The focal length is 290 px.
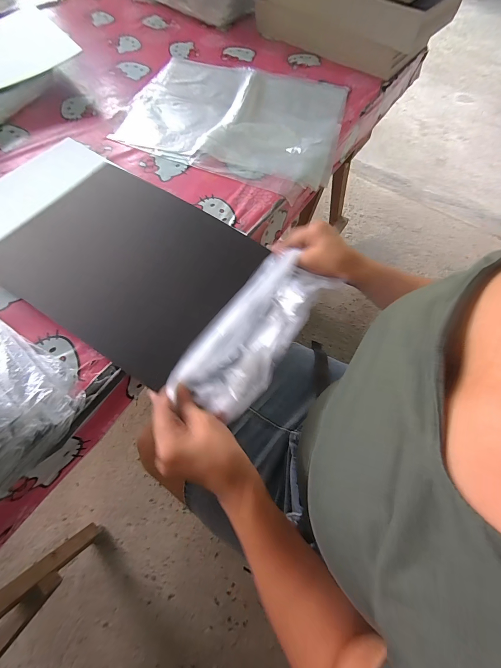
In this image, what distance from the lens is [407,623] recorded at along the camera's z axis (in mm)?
114

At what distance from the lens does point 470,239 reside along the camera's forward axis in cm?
165.4

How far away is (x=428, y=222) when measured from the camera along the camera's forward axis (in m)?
1.70

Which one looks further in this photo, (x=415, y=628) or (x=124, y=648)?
(x=124, y=648)

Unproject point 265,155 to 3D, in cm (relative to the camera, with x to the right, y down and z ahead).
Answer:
(2.7, -32.8, 52.4)

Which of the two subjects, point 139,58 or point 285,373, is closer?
point 285,373

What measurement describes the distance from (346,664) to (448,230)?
202.4 centimetres

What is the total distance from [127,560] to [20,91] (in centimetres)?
126.6

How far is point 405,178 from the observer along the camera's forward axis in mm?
1862

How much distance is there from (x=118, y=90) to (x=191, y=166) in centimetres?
31.4

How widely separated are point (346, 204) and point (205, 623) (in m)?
2.02

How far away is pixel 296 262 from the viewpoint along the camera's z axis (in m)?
0.39

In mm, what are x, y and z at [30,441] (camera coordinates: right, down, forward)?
(-228, 112, 295)

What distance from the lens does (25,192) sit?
17.96 inches

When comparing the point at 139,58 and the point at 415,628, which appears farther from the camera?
the point at 139,58

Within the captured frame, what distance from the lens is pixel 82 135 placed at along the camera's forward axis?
1.748ft

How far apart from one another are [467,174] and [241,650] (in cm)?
275.2

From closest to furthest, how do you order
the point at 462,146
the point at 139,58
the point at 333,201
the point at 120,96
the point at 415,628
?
the point at 415,628 → the point at 120,96 → the point at 139,58 → the point at 333,201 → the point at 462,146

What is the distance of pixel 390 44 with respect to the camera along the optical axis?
607 millimetres

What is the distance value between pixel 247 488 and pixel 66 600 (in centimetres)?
106.8

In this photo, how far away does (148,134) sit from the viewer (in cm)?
53.8

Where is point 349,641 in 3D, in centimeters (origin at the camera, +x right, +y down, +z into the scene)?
(7.5, 23.1, 21.4)

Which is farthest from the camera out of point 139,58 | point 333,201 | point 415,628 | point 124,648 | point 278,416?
point 333,201
